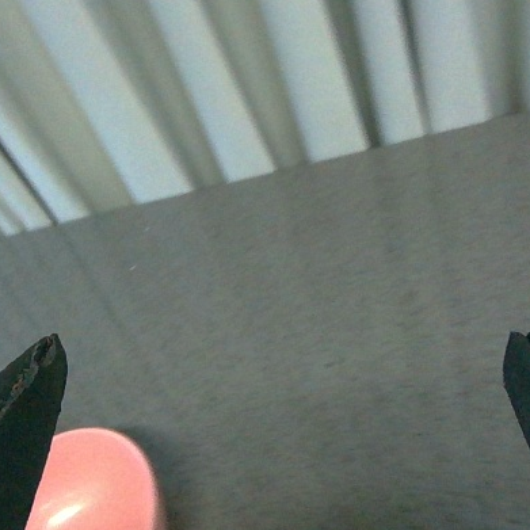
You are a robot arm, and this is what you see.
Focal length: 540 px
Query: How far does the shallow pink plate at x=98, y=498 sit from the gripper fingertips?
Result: 12.1 inches
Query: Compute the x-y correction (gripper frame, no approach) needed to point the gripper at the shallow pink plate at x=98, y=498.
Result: 3.6 inches to the left, then 10.2 inches down
